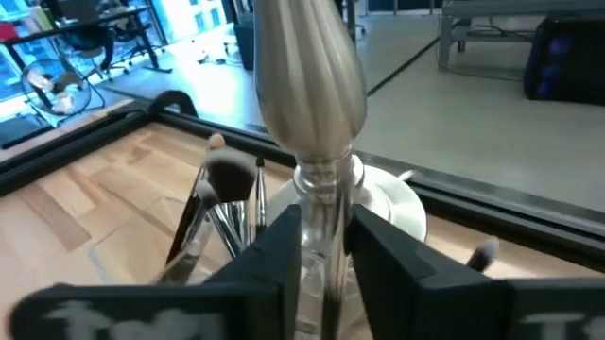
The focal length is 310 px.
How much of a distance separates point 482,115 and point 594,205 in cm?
84.9

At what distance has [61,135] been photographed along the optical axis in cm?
54.3

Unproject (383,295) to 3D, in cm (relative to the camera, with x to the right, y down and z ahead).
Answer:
(2.0, 3.1, 7.3)

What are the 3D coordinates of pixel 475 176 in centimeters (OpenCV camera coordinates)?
(86.9, 4.6, 152.3)

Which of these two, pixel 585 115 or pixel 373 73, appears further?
pixel 373 73

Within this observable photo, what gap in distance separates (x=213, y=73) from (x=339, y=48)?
3683 mm

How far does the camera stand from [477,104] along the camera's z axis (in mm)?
2085

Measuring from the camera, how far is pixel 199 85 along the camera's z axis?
10.595 ft

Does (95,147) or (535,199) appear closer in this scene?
(95,147)

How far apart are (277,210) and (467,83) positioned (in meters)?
2.578

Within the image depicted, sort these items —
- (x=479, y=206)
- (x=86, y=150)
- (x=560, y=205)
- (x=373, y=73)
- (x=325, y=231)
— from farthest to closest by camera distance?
(x=373, y=73) > (x=560, y=205) > (x=86, y=150) > (x=479, y=206) > (x=325, y=231)

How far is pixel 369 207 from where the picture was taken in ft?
0.697

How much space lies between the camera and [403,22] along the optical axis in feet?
13.497

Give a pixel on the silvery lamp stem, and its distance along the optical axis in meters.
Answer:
[312, 86], 0.146 meters

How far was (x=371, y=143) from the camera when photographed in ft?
6.260

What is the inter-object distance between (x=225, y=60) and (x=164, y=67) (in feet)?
3.006

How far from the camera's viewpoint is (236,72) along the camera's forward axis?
133.74 inches

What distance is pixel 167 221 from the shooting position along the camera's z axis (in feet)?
1.021
